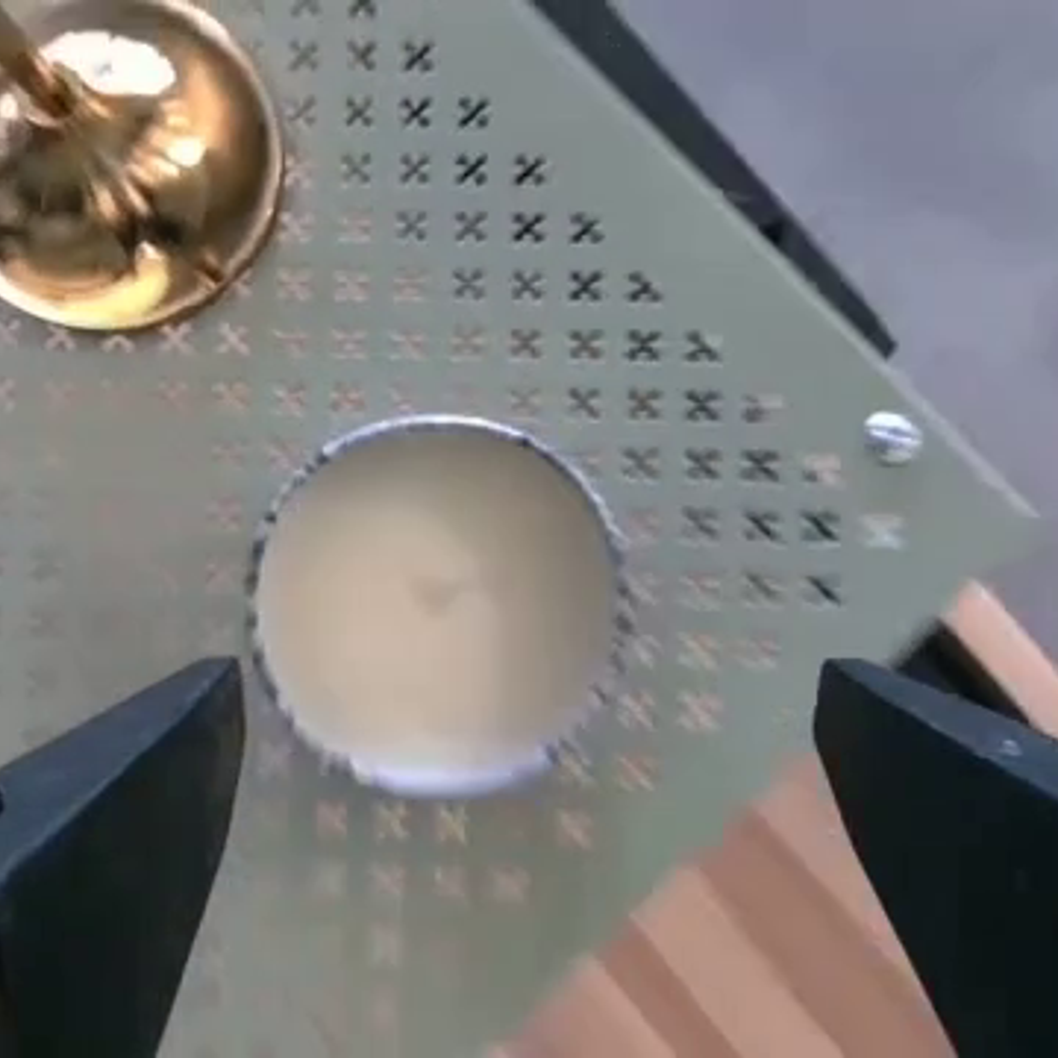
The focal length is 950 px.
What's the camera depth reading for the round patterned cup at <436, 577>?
About 153 mm.

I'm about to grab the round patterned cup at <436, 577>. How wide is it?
About 59 mm.

